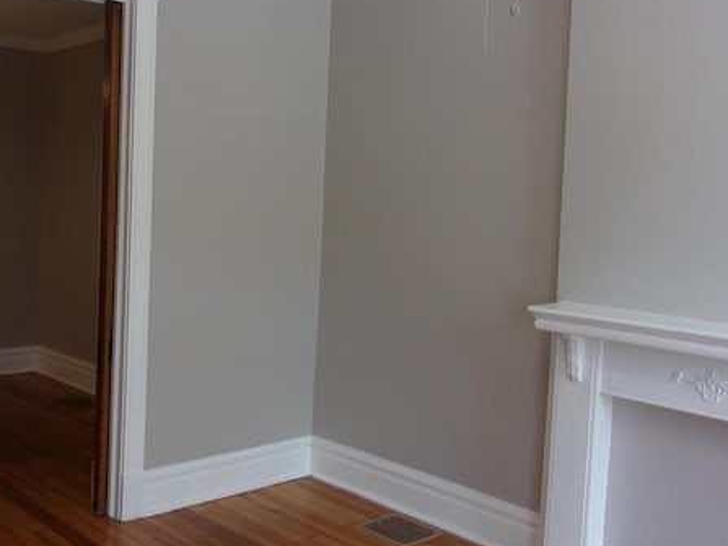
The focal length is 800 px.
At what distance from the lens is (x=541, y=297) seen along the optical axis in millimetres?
3167

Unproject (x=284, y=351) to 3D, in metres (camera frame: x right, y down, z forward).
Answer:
(-0.40, 0.39, 4.00)

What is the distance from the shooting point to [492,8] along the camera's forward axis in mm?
3288

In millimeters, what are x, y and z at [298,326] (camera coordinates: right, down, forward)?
(-330, 270, 4050)

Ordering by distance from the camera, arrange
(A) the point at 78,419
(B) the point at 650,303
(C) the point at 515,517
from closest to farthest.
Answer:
(B) the point at 650,303
(C) the point at 515,517
(A) the point at 78,419

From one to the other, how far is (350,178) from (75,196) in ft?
9.07

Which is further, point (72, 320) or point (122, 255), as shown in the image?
point (72, 320)

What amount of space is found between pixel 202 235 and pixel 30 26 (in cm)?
288

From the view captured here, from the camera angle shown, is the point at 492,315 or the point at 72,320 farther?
the point at 72,320

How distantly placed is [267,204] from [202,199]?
0.37m

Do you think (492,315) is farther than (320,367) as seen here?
No

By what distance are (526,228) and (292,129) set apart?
4.37 feet

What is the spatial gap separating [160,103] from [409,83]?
3.66ft

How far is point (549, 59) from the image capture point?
310 centimetres

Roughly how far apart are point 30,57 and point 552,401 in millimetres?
4941

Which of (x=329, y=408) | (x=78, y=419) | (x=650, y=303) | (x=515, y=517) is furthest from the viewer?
(x=78, y=419)

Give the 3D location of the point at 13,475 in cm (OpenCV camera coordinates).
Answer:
(-173, 100, 397)

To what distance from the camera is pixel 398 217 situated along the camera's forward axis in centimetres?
370

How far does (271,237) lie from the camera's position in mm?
3876

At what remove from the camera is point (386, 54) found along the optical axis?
12.2ft

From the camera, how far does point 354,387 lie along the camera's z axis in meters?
3.96

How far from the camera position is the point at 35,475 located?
13.1 ft

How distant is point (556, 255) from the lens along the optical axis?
3.11 meters
